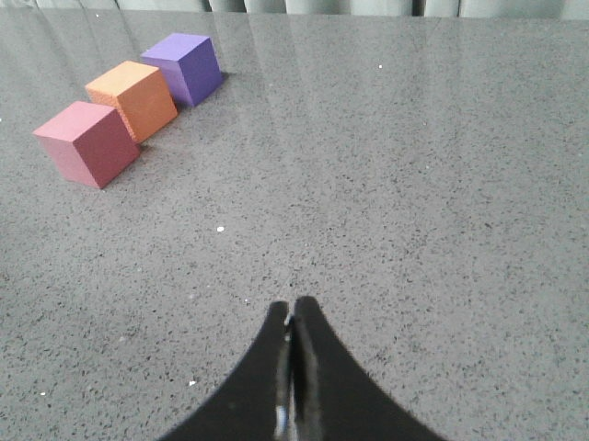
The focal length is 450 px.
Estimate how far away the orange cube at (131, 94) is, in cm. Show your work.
Real size ≈ 8.2 cm
Opposite edges: (114, 68), (156, 131)
Size in the image = √((156 - 114)² + (131 - 68)²) = 76 px
Distance = focal length × real size / size in the image = 450 × 8.2 / 76 = 48.6 cm
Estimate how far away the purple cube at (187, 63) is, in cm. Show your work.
Real size ≈ 8.2 cm
Opposite edges: (166, 37), (210, 92)
Size in the image = √((210 - 166)² + (92 - 37)²) = 70 px
Distance = focal length × real size / size in the image = 450 × 8.2 / 70 = 52.7 cm
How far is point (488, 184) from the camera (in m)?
0.371
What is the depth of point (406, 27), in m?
0.599
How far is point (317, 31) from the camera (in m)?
0.639
